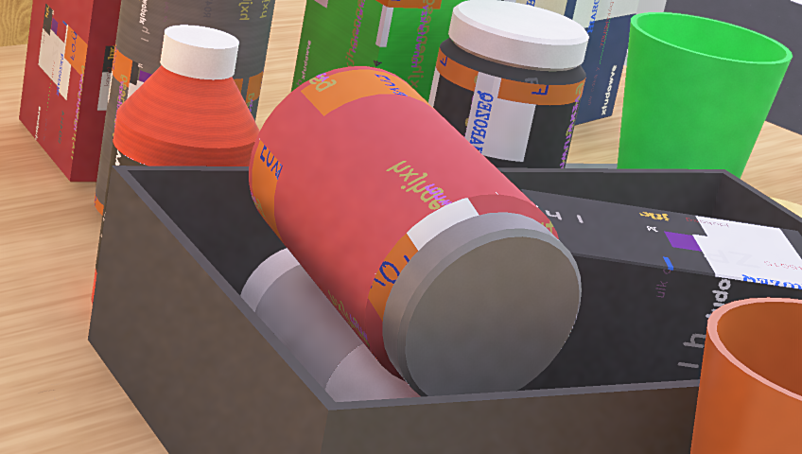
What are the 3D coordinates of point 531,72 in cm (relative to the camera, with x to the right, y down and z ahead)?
(5.8, -6.9, 83.7)

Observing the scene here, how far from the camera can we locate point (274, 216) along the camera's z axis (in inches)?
26.74

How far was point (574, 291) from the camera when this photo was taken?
24.67 inches

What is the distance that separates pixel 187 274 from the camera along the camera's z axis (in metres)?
0.658

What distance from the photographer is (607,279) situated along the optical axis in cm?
71.4

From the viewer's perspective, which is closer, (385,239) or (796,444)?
(796,444)

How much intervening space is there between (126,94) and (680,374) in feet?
0.915

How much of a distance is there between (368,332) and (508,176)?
20.3 centimetres

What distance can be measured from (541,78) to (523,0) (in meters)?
0.283

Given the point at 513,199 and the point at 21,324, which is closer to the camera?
the point at 513,199

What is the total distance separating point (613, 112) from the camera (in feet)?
3.948

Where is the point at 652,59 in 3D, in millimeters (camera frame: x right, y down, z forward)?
(133, -89, 988)

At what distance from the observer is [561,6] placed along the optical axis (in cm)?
109.6

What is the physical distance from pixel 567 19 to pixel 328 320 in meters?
0.249

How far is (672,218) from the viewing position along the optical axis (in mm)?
770

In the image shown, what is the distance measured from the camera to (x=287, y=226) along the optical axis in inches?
26.30

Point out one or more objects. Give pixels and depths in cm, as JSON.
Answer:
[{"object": "cup", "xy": [696, 93], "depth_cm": 98.0}]

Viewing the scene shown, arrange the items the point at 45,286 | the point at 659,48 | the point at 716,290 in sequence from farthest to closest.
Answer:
the point at 659,48, the point at 45,286, the point at 716,290
